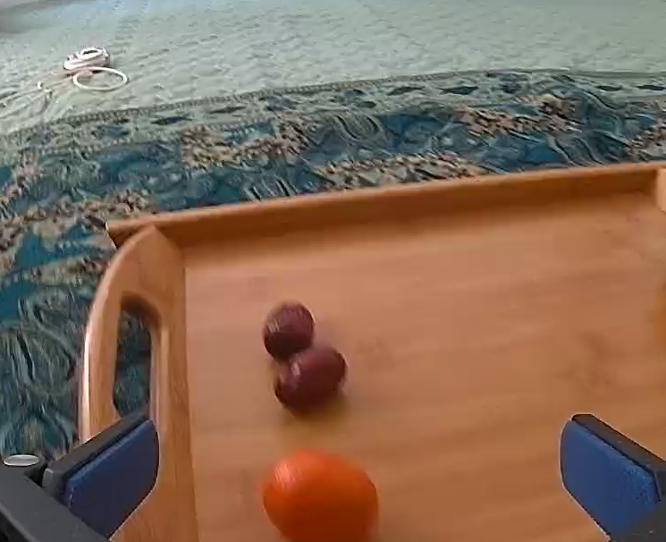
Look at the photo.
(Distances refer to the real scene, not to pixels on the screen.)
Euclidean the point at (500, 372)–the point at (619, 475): 17 cm
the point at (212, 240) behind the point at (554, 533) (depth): 17 cm
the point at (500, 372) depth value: 28 cm
